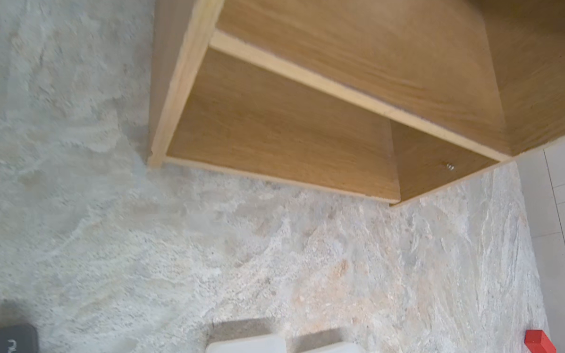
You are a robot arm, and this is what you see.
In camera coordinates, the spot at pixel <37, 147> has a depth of 27.3 cm.
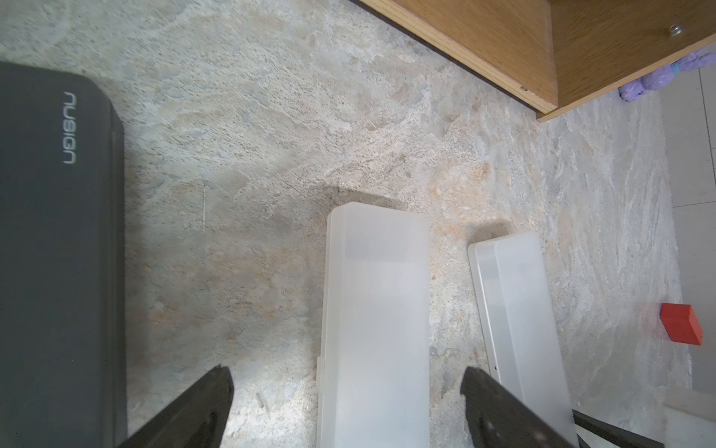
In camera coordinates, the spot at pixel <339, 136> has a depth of 17.6 cm.
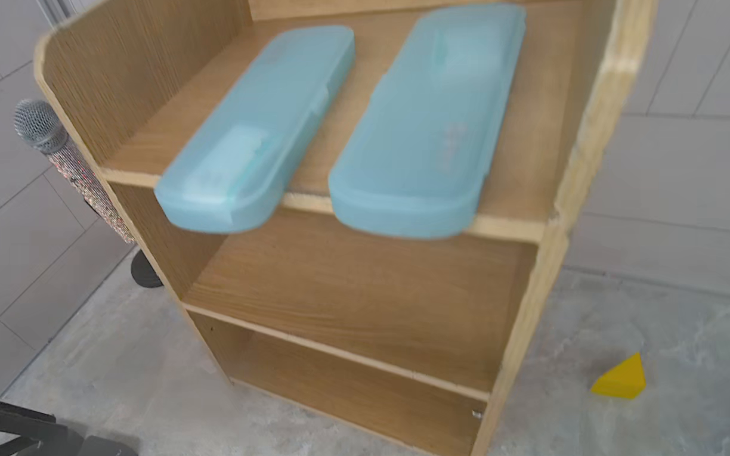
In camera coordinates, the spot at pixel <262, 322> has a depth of 37.4 cm.
